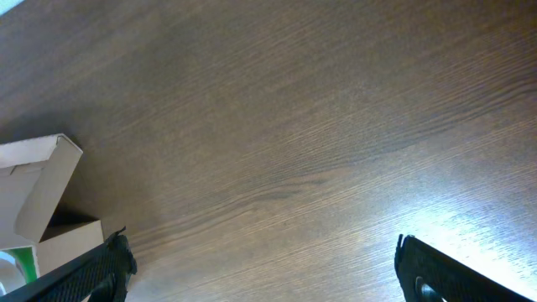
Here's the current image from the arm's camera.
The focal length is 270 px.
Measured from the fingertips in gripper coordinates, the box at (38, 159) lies 30.4 cm left, 8.9 cm down and 24.5 cm forward.
